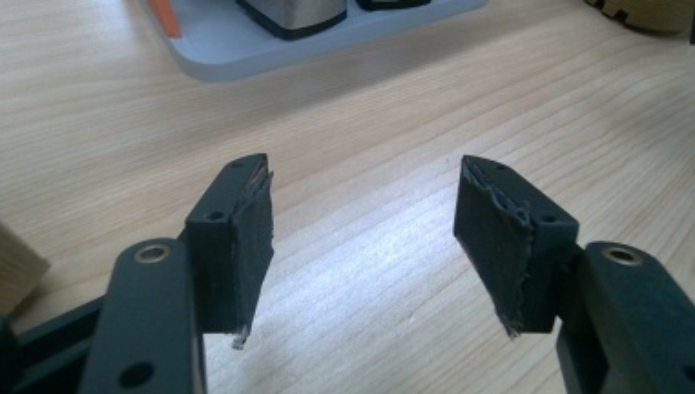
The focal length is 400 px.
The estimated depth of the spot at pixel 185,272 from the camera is 3 inches.
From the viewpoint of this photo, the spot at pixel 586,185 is 8 inches away.
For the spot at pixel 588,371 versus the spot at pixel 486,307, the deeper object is the spot at pixel 486,307.
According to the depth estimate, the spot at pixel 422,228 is 7 inches from the camera.
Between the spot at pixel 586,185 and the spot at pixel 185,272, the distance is 8 inches.
